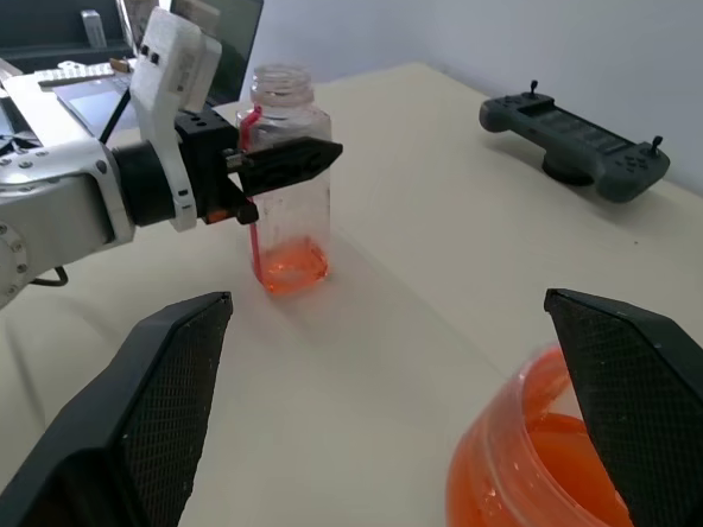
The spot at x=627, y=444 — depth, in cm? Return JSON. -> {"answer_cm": 7.5}
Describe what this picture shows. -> A white and black robot arm reaches by a clear bottle with a little orange liquid in it, while an open gripper in the foreground is near a container of orange liquid on a pale table.
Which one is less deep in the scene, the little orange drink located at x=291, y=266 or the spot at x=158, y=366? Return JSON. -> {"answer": "spot at x=158, y=366"}
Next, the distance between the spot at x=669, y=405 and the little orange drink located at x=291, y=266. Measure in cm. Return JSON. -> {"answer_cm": 31.0}
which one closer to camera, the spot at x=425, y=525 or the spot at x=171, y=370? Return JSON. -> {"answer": "spot at x=171, y=370"}
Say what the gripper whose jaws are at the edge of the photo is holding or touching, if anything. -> Its jaws are wide open and it isn't gripping anything.
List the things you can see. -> robot arm, clear bottle, orange liquid, open container, black handheld controller, laptop, table
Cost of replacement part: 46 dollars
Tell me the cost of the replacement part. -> The replacement part costs 46 dollars.
